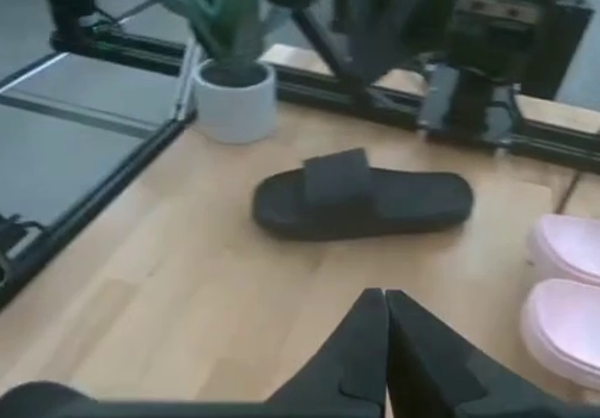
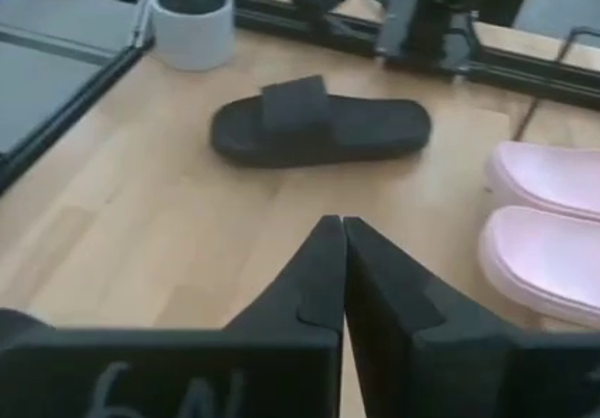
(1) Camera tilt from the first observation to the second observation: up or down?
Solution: down
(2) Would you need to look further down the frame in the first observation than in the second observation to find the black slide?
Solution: yes
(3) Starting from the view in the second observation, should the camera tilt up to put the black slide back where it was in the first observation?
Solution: yes
